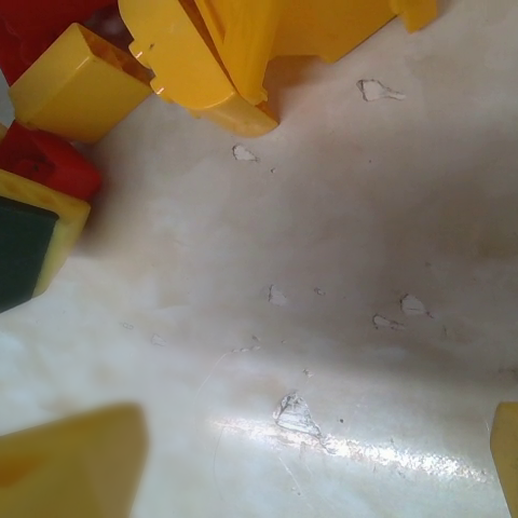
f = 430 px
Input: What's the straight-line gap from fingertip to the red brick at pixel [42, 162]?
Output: about 141 millimeters
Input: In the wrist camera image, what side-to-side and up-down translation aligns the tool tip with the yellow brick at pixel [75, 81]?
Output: left: 85 millimeters, up: 66 millimeters
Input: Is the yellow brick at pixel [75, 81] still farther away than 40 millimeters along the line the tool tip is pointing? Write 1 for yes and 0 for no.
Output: 1
